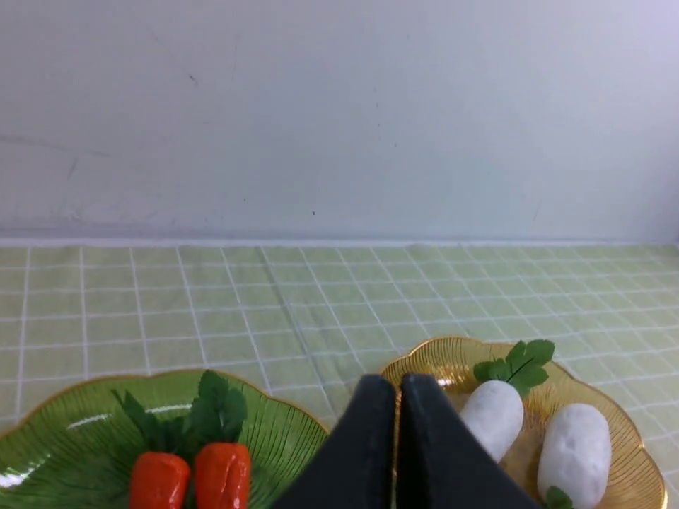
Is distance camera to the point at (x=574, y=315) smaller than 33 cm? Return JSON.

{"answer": false}

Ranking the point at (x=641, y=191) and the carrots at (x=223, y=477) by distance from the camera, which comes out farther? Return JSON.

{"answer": "point at (x=641, y=191)"}

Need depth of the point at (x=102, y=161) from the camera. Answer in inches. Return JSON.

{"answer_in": 27.0}

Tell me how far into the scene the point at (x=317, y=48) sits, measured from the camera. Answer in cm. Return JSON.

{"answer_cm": 68.9}

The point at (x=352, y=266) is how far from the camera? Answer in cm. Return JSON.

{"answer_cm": 77.7}

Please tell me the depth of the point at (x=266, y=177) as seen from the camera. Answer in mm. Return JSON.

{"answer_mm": 757}

